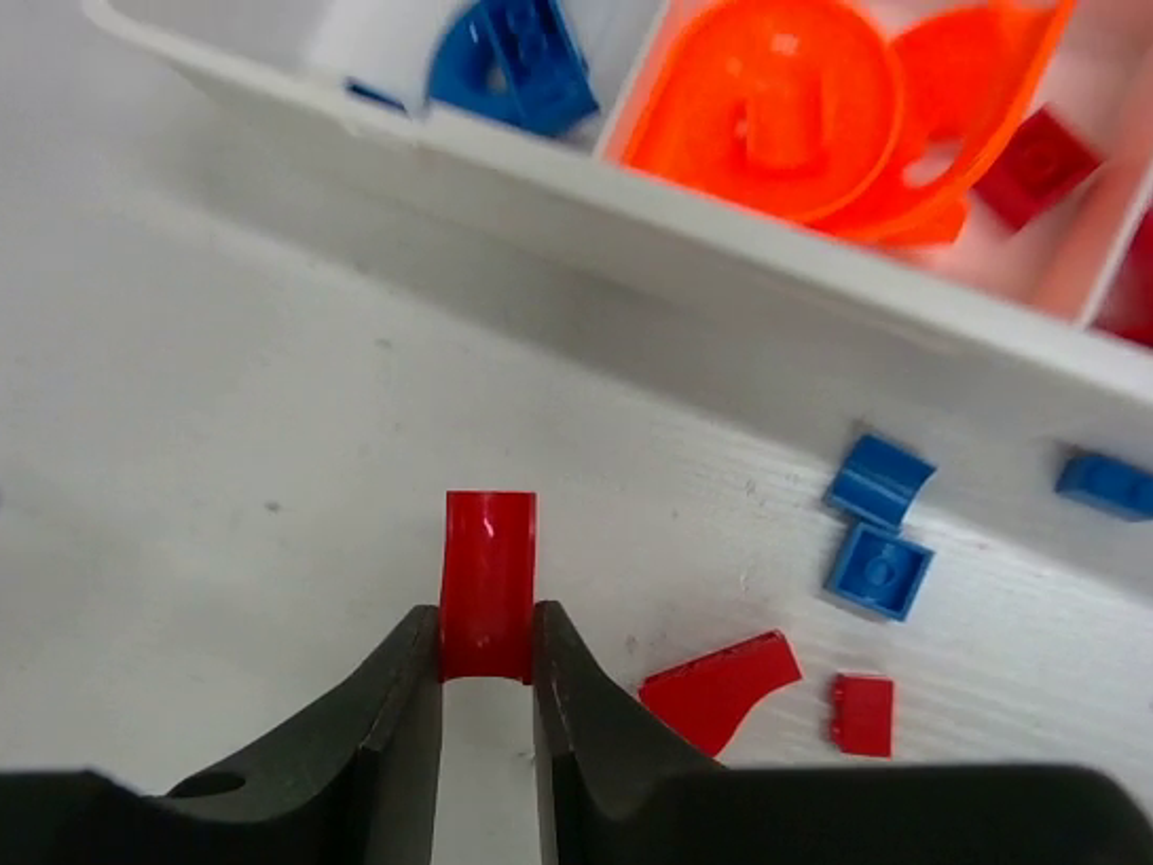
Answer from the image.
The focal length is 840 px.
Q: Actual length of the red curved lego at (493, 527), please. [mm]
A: 31 millimeters
